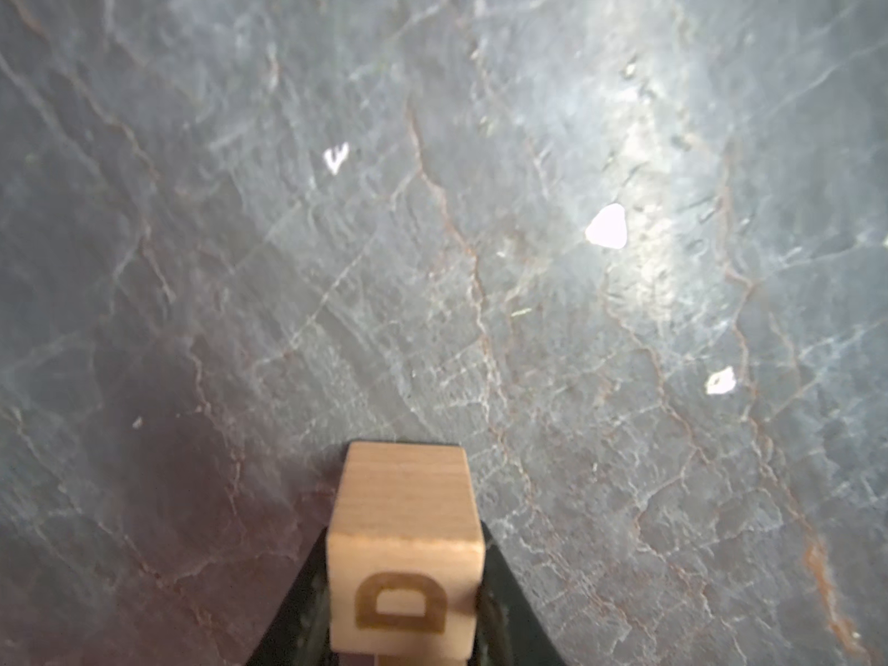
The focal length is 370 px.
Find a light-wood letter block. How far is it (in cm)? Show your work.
Pixel: (407, 549)
Edge pixels: (327, 544), (484, 555)
Apparent size = √((484 - 327)² + (555 - 544)²) = 157 px
Real size ≈ 2.9 cm
Distance = focal length · real size / apparent size = 370 · 2.9 / 157 = 6.8 cm
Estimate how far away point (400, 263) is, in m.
0.084
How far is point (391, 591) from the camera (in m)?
0.072
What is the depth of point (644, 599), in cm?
11.5
